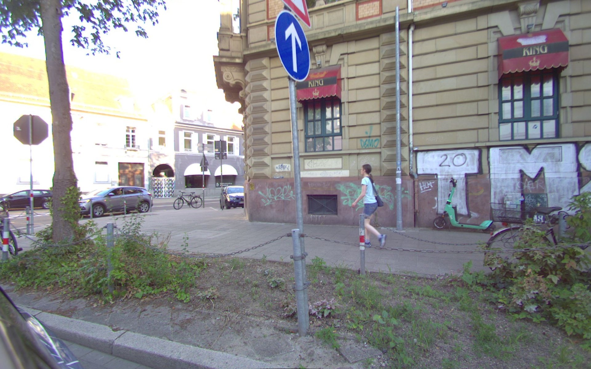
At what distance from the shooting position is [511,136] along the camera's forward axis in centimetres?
701

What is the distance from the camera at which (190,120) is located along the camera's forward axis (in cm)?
3615

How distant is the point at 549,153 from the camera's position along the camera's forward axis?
6.65 meters

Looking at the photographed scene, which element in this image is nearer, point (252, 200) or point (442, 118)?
point (442, 118)

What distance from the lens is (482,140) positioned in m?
7.14

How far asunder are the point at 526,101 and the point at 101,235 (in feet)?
36.0

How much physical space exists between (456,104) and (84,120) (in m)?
31.6

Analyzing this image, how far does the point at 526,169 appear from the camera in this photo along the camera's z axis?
674 centimetres

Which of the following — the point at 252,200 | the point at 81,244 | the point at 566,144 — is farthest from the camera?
the point at 252,200

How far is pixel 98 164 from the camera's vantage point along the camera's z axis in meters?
29.4

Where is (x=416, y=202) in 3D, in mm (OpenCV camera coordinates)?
(3110, 454, 7599)

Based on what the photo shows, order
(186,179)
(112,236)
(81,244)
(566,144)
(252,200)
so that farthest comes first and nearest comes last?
(186,179) > (252,200) > (112,236) > (566,144) > (81,244)

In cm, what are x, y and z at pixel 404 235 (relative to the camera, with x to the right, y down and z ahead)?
(250, 111, 678)

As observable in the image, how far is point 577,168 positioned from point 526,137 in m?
1.10

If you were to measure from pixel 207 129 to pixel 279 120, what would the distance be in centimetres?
2992

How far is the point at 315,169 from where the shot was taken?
344 inches

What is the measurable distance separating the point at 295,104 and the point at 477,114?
20.6 feet

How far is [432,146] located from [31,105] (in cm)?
3157

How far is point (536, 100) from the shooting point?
681 centimetres

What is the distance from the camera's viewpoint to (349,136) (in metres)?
8.36

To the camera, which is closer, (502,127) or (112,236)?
(502,127)

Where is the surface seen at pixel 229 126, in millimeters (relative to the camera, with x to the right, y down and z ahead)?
(-8088, -7260, 40423)

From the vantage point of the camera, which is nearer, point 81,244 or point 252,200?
point 81,244
